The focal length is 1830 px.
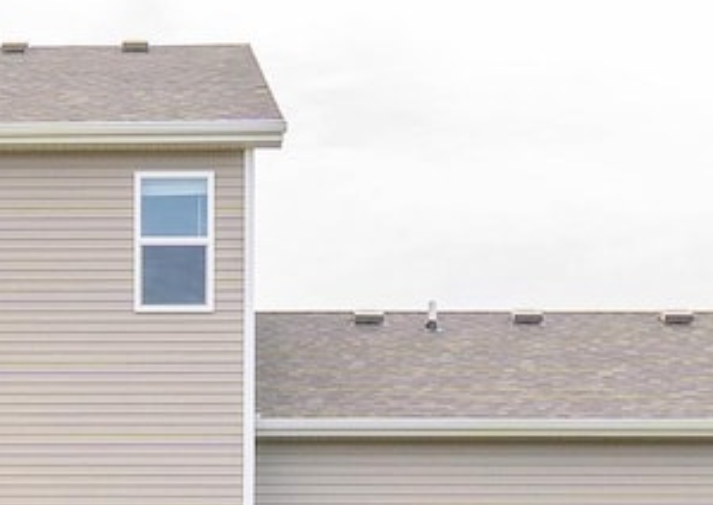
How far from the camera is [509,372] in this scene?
66.5 ft

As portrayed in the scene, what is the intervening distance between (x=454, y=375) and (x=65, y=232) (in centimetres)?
484

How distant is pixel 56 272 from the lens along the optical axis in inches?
695

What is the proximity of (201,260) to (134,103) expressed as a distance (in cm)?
182

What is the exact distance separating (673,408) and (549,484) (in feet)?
5.03

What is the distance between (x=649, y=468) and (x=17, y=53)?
8.62 meters

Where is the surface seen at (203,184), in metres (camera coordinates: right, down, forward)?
(-1.48, -0.66, 17.76)

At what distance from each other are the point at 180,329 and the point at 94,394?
3.42 ft

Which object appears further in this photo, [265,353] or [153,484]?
[265,353]

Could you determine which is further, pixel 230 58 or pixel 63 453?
pixel 230 58

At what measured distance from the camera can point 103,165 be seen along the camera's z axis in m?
17.8

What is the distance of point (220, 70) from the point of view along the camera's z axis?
66.1 feet

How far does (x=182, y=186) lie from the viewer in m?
17.8

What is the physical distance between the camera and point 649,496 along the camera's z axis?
63.3 ft

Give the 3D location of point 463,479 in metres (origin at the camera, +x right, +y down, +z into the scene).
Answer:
(1.12, 2.38, 19.14)

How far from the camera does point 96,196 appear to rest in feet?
58.2

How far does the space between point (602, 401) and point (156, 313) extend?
4996mm

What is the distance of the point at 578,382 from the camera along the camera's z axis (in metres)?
20.0

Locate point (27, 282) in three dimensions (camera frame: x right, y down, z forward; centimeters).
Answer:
(-320, 28, 1765)

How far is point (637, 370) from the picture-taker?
20.5 metres
